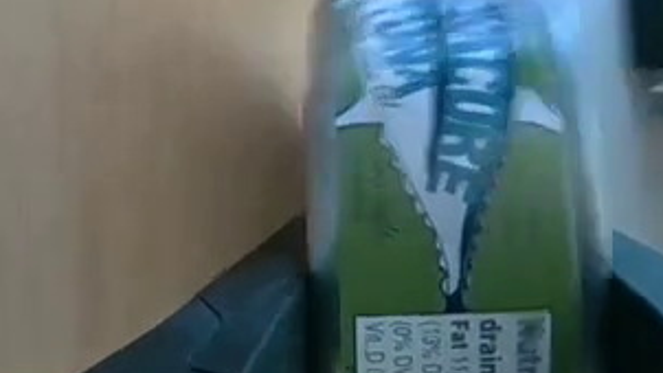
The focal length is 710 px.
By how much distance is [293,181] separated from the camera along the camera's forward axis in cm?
15.6

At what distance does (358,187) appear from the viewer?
79 millimetres

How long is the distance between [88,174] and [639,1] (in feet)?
9.181

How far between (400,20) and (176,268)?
0.073 m

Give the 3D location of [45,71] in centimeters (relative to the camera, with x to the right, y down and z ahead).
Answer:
(-4.7, -1.9, 11.9)

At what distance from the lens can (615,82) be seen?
2511 millimetres

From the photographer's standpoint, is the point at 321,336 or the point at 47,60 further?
the point at 47,60

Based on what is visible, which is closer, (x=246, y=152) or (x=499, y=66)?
(x=499, y=66)

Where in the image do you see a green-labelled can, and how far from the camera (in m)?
[453, 268], 0.076 m

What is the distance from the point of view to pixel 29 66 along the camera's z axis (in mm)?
117

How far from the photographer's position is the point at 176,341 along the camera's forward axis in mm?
68

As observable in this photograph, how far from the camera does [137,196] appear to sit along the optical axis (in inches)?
5.16

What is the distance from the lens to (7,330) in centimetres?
11.7

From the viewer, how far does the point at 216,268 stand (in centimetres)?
14.3

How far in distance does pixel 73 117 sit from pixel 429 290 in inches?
2.92

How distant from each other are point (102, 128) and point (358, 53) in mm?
61

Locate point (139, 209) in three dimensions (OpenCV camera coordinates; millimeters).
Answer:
(-34, 4, 131)

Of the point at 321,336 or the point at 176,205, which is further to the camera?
the point at 176,205
